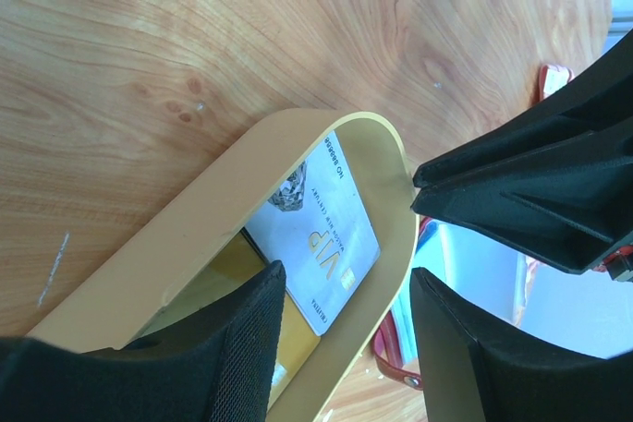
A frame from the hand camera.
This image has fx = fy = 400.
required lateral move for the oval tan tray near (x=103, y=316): left
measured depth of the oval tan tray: 4.1 in
